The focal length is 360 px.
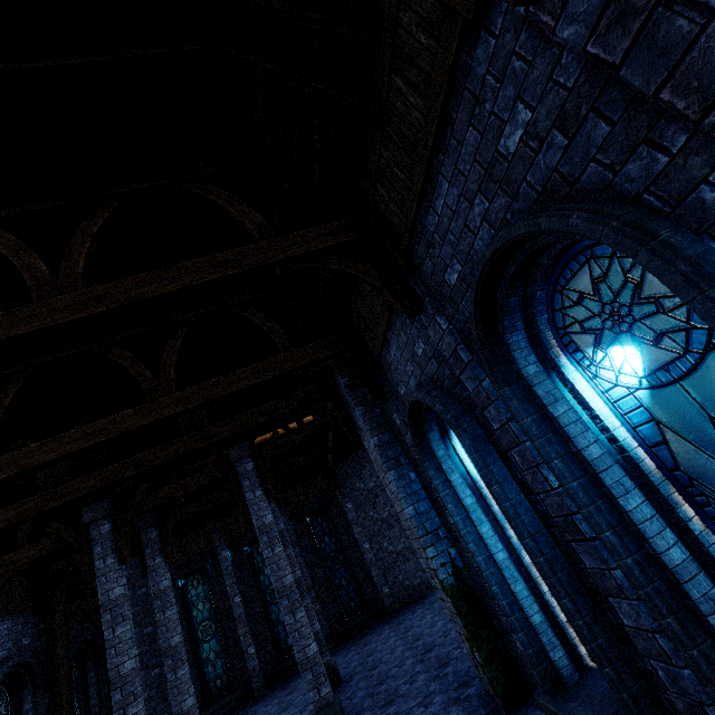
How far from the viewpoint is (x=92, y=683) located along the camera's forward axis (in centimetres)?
1229

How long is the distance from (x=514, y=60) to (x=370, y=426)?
6.58m

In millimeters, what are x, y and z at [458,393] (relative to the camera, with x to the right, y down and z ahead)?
(1291, 464, 4566)

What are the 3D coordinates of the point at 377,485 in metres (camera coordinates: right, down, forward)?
(1.00, 6.56, 18.33)

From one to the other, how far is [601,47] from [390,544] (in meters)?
18.5

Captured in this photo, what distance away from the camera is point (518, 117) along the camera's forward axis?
245cm

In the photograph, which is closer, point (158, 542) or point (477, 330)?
point (477, 330)

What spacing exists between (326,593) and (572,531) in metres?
16.0

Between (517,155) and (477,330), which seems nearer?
(517,155)

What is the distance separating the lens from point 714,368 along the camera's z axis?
2262 millimetres

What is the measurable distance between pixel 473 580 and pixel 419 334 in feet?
15.7

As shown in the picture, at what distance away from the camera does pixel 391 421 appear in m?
7.64

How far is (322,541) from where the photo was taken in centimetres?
1731

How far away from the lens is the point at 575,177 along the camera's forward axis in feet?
7.34

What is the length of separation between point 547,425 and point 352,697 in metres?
10.8

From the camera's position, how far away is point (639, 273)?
247 centimetres

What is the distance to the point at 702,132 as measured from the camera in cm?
164

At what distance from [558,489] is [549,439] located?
2.16 feet

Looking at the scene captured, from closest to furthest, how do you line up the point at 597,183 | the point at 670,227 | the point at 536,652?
the point at 670,227, the point at 597,183, the point at 536,652

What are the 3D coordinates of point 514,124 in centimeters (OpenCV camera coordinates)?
(110, -163, 250)

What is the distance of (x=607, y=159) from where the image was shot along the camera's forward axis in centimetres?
204

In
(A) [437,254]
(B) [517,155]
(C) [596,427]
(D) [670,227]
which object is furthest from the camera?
(A) [437,254]
